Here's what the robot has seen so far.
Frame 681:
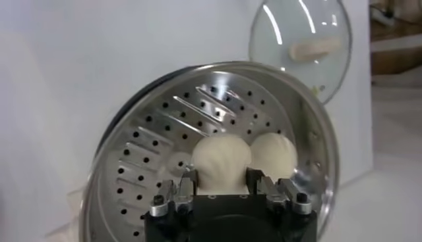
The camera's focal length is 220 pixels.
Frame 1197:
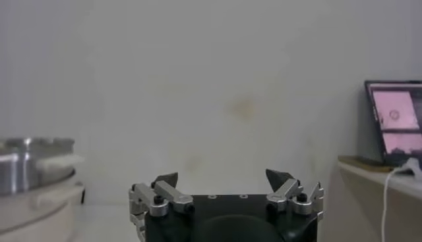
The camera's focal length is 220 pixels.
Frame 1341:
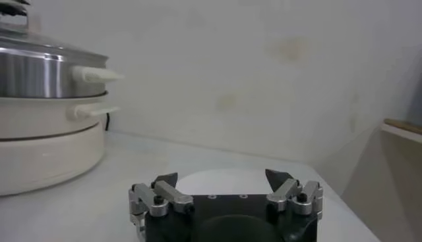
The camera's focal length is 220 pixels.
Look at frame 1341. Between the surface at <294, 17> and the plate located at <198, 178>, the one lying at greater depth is the surface at <294, 17>.
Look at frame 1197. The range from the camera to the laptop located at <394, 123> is 60.4 centimeters.
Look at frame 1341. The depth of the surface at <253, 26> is 56.3 centimeters.
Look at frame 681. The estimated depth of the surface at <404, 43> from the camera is 109.6 centimeters.
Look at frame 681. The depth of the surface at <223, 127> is 28.8 centimeters.
